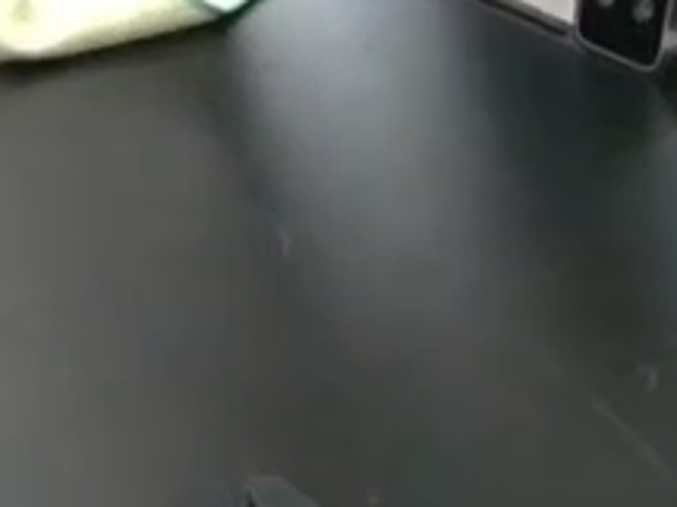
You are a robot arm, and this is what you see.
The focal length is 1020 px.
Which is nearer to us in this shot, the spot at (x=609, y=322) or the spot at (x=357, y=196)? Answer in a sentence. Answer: It looks like the spot at (x=609, y=322) is nearer.
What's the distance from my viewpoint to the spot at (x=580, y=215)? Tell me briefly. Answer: Roughly 35 centimetres.
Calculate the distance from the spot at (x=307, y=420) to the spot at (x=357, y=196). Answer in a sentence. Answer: I get 11 centimetres.
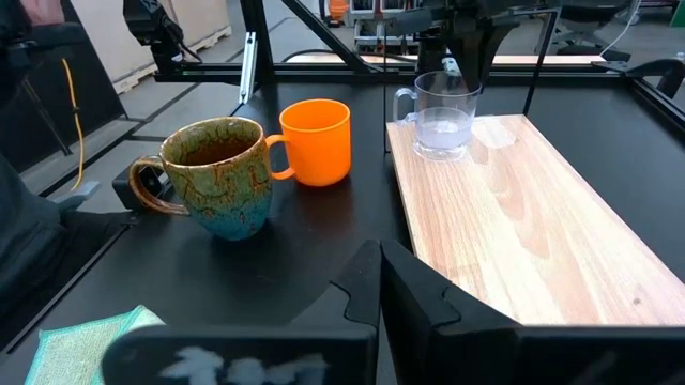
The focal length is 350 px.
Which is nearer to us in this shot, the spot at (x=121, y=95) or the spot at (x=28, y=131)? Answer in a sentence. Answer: It looks like the spot at (x=28, y=131) is nearer.
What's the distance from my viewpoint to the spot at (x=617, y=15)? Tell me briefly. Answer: Roughly 286 centimetres.
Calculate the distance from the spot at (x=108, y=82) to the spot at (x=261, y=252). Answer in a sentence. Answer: I get 280 centimetres.
